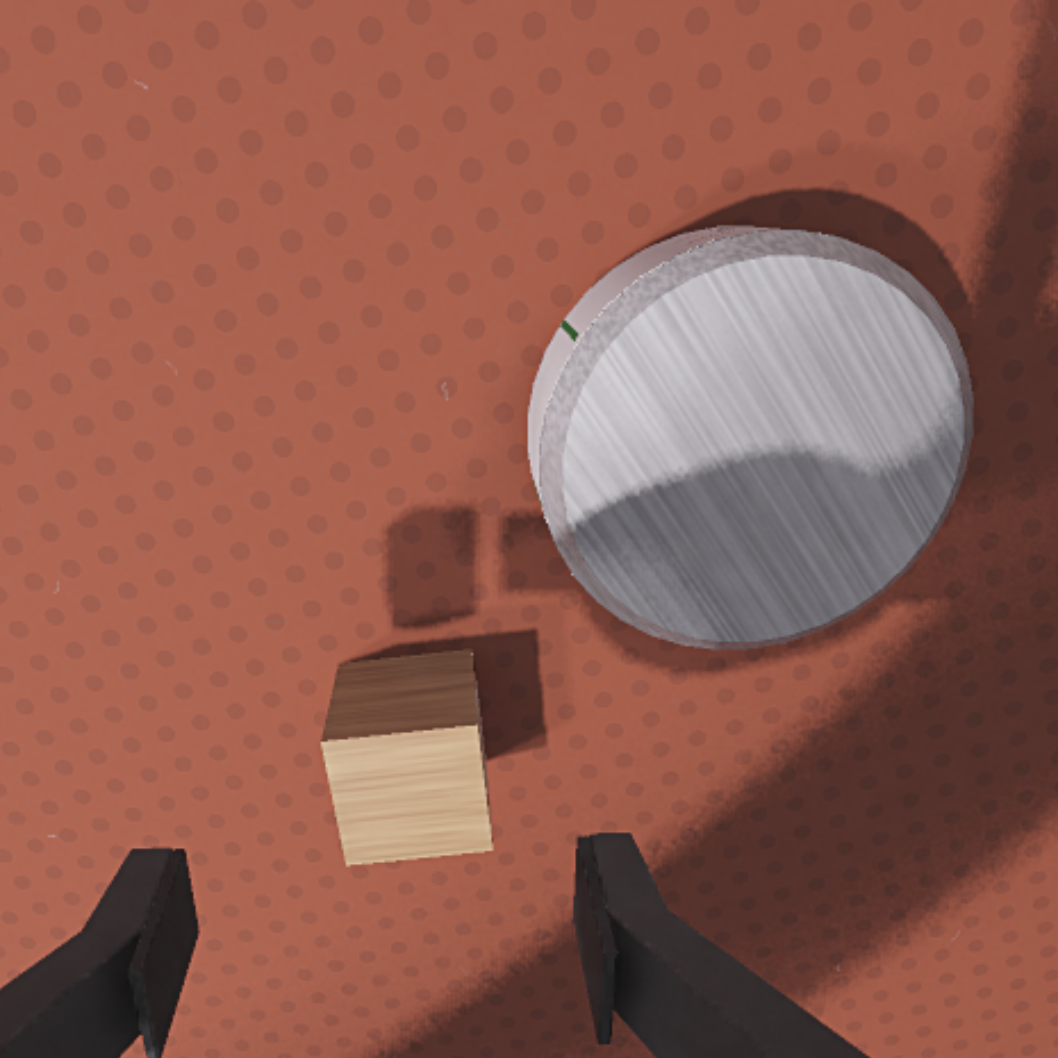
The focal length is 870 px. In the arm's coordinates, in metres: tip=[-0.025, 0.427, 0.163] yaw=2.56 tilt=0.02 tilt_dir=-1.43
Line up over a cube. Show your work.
Cube: at (408, 758)
Going straight down, the gripper lands at: (404, 645)
Offset right in the image: about 0.002 m
Offset up in the image: about -0.010 m
Image right, in the arm's axes = (cos(yaw), sin(yaw)) = (cos(2.56), sin(2.56)) = (-0.836, 0.549)
Image up, in the arm's axes = (-sin(yaw), cos(yaw)) = (-0.549, -0.836)
Move = offset right * image right + offset up * image up = 0.002 * (-0.836, 0.549) + (-0.010) * (-0.549, -0.836) = (0.004, 0.009) m
New position = tip + move = (-0.025, 0.427) + (0.004, 0.009) = (-0.021, 0.436) m
Distance to move = sqrt(0.004^2 + 0.009^2) = 0.010 m
Lined up before the move (within 0.02 m)? 0.010 < 0.02, so yes
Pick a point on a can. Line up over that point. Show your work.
Can: at (749, 433)
Going straight down, the gripper lands at: (404, 645)
Offset right in the image: about 0.069 m
Offset up in the image: about 0.063 m
Image right, in the arm's axes = (cos(yaw), sin(yaw)) = (cos(2.56), sin(2.56)) = (-0.836, 0.549)
Image up, in the arm's axes = (-sin(yaw), cos(yaw)) = (-0.549, -0.836)
Move = offset right * image right + offset up * image up = 0.069 * (-0.836, 0.549) + 0.063 * (-0.549, -0.836) = (-0.092, -0.015) m
New position = tip + move = (-0.025, 0.427) + (-0.092, -0.015) = (-0.117, 0.412) m
Distance to move = sqrt((-0.092)^2 + (-0.015)^2) = 0.093 m
Lined up before the move (within 0.02 m)? 0.093 >= 0.02, so no
